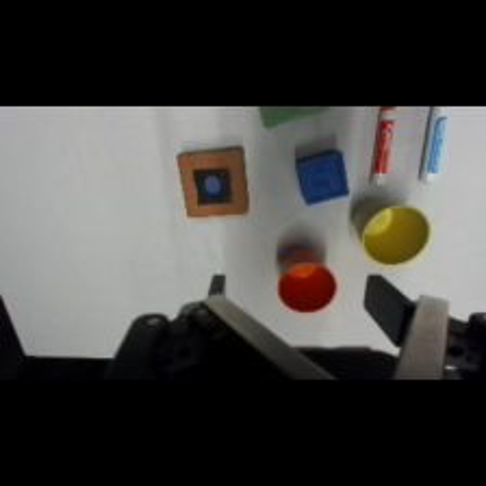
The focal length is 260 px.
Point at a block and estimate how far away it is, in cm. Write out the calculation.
Position in the image: (322, 178)
Endpoints: (299, 182), (343, 171)
Apparent size = sqrt((343 - 299)**2 + (182 - 171)**2) = 45 px
Physical size ~ 5.7 cm
Depth = focal length * physical size / apparent size = 260 * 5.7 / 45 = 32.9 cm
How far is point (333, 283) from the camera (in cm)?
37.2
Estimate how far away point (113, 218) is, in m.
0.438
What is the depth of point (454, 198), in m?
0.384
